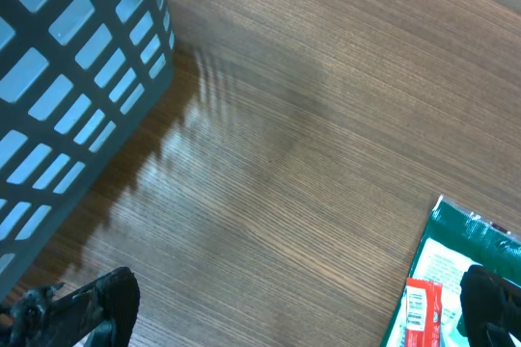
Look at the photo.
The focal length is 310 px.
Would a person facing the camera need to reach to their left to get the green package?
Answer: yes
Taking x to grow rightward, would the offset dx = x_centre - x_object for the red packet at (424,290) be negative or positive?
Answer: negative
